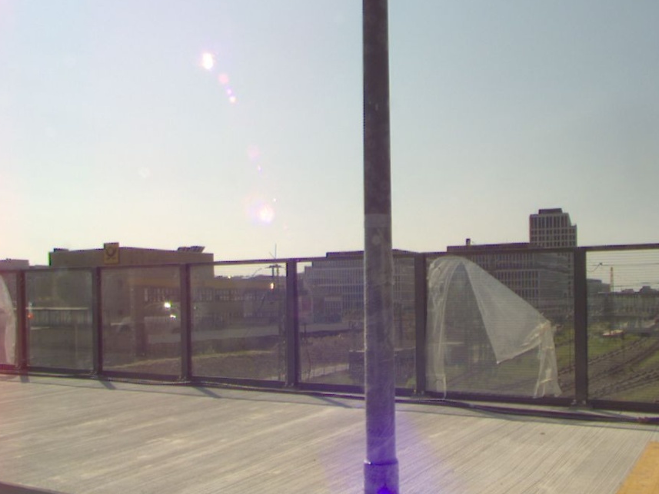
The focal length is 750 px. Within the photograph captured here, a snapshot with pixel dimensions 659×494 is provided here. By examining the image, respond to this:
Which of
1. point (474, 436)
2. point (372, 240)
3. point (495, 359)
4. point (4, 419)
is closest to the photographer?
point (372, 240)

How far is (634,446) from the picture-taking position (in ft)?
22.2

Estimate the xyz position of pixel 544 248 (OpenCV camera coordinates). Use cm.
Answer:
(258, 3, 911)

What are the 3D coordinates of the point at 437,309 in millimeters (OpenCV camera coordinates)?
(1379, 778, 9635)

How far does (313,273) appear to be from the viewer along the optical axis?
422 inches

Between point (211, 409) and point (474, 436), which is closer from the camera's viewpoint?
point (474, 436)

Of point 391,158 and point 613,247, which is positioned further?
point 613,247

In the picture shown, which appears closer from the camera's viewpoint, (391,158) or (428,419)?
(391,158)

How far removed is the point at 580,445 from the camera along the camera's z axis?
681 centimetres

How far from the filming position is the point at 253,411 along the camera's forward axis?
886 centimetres

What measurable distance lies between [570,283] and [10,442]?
6375 millimetres

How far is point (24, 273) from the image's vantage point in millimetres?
13946

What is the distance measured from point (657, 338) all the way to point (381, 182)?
489 centimetres

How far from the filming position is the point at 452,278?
31.6 ft

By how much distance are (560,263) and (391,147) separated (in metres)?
4.60

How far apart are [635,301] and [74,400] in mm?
7096

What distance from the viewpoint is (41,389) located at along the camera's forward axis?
11.0 m

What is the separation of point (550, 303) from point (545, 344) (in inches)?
18.7

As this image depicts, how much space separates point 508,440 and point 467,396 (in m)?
2.43

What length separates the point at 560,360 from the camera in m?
9.04

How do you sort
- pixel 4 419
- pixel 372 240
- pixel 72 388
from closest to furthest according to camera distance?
pixel 372 240 < pixel 4 419 < pixel 72 388

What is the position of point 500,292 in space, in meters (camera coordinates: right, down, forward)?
(2.10, 0.54, 9.31)

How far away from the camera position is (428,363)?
9603mm
